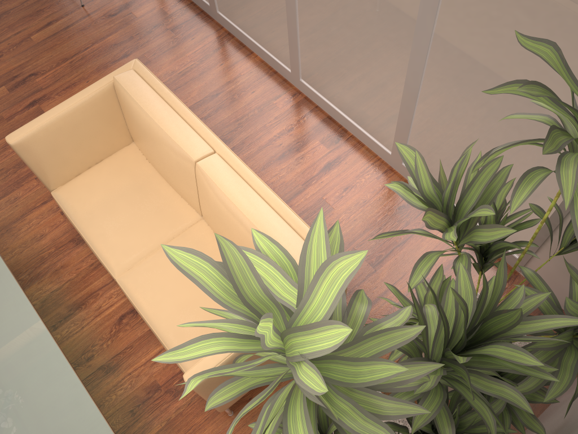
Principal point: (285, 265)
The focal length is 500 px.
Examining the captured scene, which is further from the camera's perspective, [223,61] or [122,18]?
[122,18]

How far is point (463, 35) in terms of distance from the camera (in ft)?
7.25

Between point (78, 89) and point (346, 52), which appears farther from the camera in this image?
point (78, 89)

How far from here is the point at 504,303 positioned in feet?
4.52

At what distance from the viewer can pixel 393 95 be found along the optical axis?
9.42 feet

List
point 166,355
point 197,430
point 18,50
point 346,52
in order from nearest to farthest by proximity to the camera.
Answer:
point 166,355 < point 197,430 < point 346,52 < point 18,50

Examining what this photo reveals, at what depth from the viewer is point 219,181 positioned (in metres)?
2.40

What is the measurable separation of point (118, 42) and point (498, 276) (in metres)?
3.84

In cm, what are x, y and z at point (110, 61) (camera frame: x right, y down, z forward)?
(-140, -164, 401)

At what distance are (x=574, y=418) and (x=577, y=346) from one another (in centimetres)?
43

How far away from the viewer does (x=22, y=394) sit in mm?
2294

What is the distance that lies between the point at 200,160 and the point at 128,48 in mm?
2195

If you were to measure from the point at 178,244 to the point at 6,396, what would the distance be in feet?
3.62

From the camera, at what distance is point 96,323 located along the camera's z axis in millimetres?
3031

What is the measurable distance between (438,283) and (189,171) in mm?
1345

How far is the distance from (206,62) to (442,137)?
2.10m

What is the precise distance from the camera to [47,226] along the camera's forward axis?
3.36 meters

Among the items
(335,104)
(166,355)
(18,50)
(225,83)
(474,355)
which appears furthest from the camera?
(18,50)

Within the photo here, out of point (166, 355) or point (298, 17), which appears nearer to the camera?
point (166, 355)

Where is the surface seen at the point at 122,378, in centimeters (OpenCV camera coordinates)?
(-94, 65, 287)

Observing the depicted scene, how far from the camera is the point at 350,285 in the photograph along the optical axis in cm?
302

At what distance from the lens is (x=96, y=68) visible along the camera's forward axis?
399 centimetres

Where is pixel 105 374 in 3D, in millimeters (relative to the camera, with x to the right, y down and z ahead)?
(-1044, 634, 2887)
